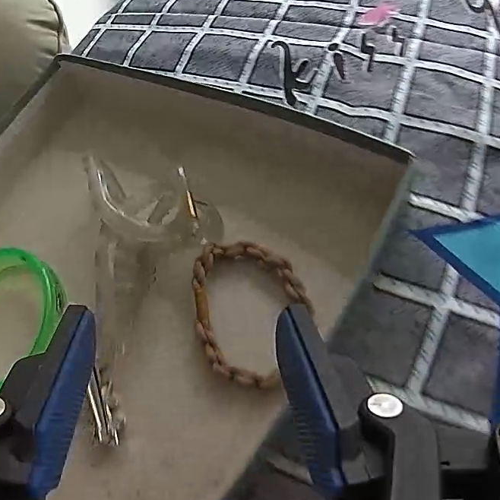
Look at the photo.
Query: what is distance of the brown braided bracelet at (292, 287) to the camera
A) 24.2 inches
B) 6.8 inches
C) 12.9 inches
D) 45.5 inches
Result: B) 6.8 inches
